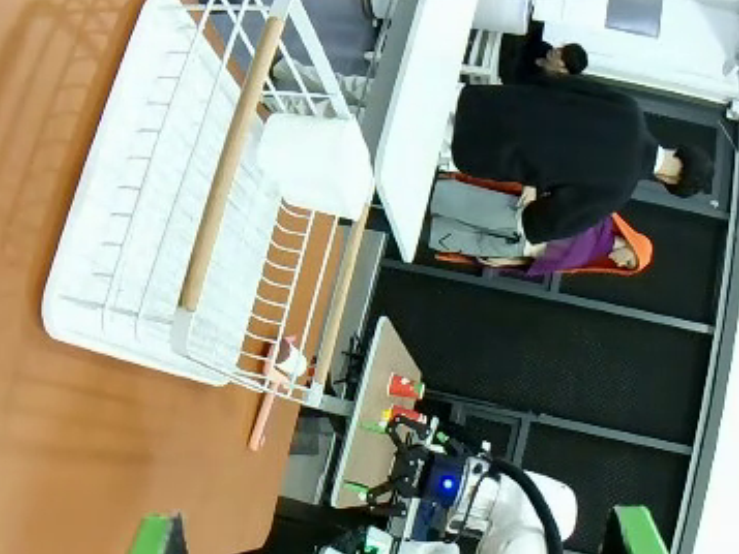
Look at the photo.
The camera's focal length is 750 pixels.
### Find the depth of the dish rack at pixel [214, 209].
Approx. 66.6 centimeters.

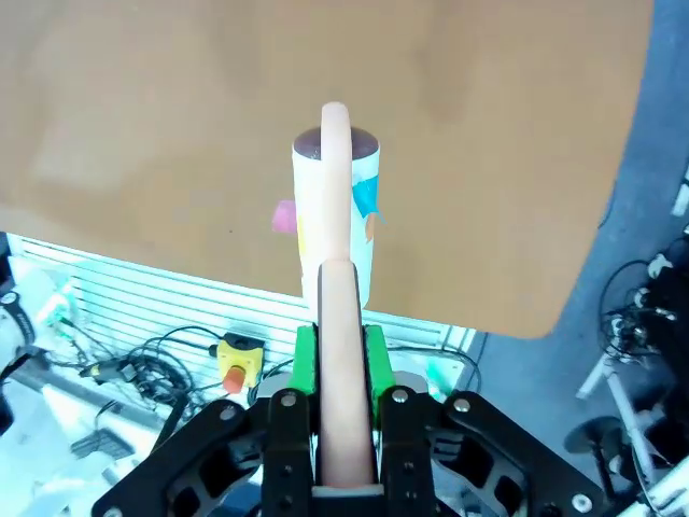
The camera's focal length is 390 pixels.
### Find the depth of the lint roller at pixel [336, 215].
Approx. 15.8 centimeters.

